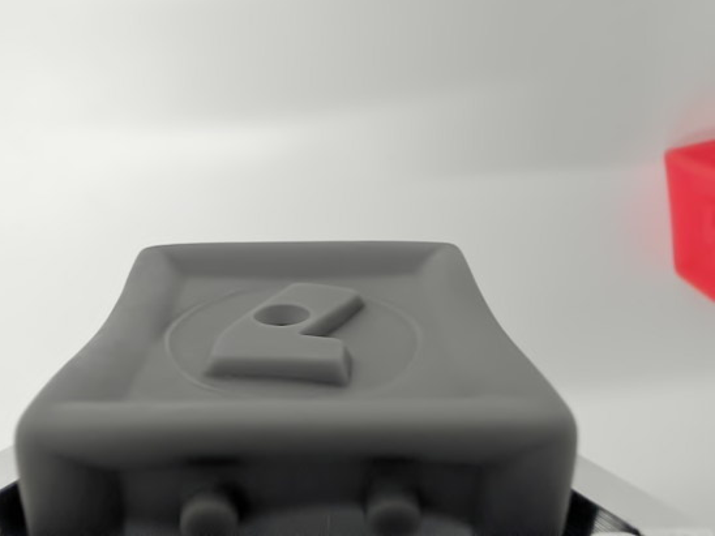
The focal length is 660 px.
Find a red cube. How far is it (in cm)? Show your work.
Position in the image: (690, 164)
Endpoints: (690, 145), (690, 282)
Apparent size = 282 - 145 = 137 px
Physical size ≈ 5.4 cm
Distance from the camera = focal length · physical size / apparent size = 660 · 5.4 / 137 = 26.0 cm
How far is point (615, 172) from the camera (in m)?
0.266
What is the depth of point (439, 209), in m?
0.271
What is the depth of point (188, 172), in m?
0.267
